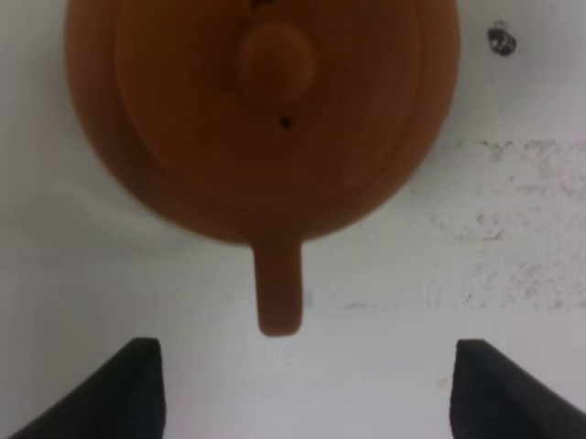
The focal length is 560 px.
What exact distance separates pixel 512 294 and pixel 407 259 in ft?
0.12

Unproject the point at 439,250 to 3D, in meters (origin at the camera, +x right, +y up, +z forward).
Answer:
(0.048, -0.011, 0.182)

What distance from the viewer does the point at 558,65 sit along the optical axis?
169mm

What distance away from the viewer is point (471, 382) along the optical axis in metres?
0.11

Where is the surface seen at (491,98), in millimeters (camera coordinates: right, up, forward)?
(60, 36, 170)

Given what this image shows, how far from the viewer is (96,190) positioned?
0.17 metres

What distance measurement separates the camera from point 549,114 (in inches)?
6.80

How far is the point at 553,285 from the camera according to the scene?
0.19 meters

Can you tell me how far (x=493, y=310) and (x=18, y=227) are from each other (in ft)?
0.51

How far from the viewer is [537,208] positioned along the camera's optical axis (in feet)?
0.59

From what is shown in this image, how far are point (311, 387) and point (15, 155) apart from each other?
0.12 m

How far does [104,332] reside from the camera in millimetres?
182

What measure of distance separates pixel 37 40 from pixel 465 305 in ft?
0.51

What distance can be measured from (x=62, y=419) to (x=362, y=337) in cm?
11.8

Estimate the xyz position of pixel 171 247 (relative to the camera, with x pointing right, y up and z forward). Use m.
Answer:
(-0.038, -0.010, 0.176)

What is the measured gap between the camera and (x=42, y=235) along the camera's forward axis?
6.81 inches

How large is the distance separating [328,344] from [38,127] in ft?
0.37

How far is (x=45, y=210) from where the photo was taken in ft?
0.56
